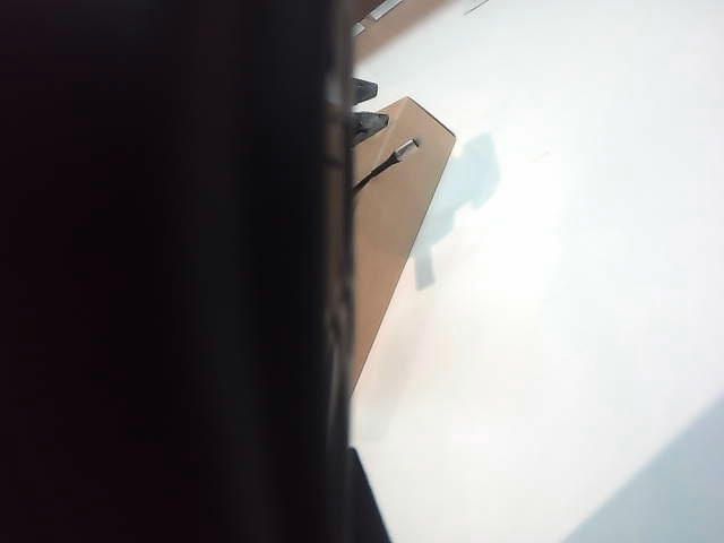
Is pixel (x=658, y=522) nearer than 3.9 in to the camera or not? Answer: no
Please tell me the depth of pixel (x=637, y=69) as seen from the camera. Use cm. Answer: 34.9 cm
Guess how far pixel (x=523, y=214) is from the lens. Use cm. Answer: 36.9 cm
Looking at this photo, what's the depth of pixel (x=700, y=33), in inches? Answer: 12.6 in
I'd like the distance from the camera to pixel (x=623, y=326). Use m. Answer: 0.267 m
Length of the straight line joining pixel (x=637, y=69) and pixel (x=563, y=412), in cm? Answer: 23.8 cm
